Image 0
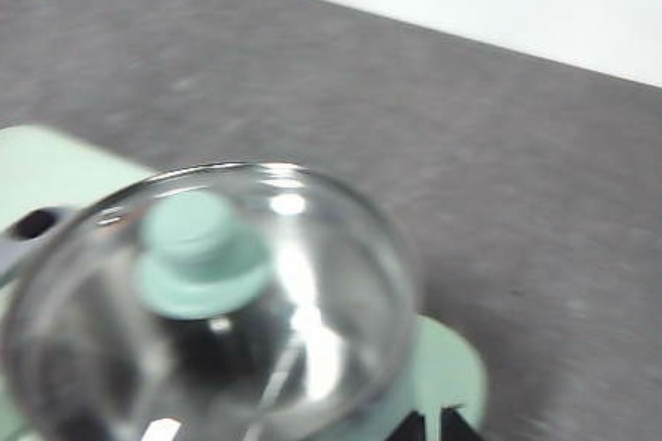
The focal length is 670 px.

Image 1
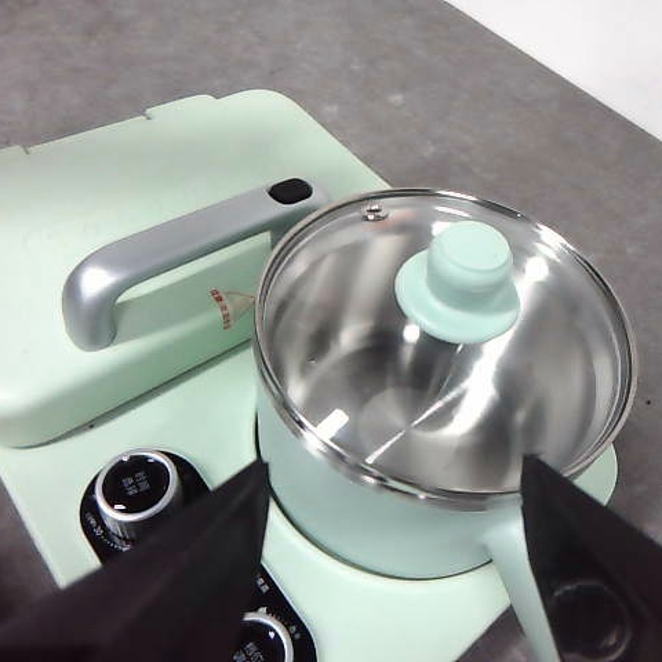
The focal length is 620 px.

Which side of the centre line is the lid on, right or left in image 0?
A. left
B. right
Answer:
A. left
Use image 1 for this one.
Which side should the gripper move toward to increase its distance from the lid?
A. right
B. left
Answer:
B. left
